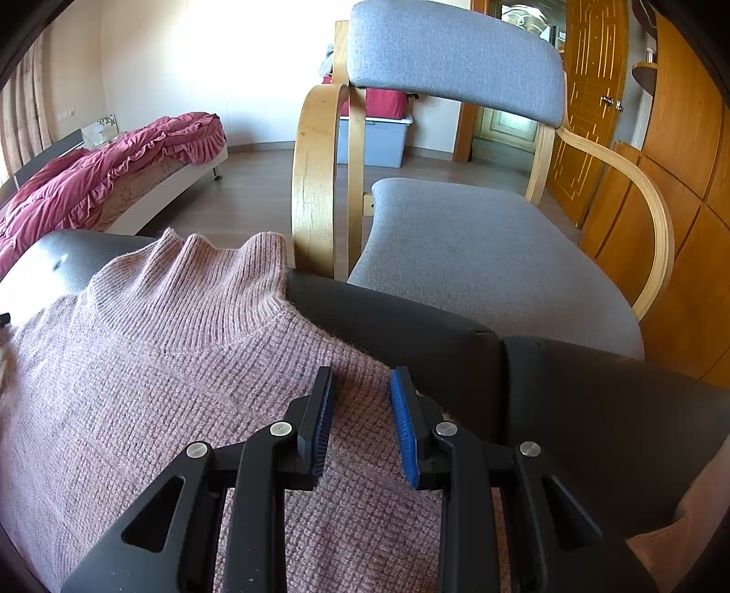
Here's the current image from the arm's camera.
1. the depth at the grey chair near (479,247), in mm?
Relative to the camera, the grey chair near (479,247) sits at a depth of 337 millimetres.
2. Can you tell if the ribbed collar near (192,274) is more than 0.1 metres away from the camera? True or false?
true
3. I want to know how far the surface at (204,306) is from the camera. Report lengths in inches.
The camera sees the surface at (204,306) at a depth of 6 inches.
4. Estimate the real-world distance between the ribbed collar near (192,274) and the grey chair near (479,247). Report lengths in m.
Between the ribbed collar near (192,274) and the grey chair near (479,247), the distance is 0.32 metres.
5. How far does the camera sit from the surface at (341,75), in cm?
In camera coordinates, the surface at (341,75) has a depth of 37 centimetres.
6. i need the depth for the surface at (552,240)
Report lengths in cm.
The surface at (552,240) lies at roughly 37 centimetres from the camera.
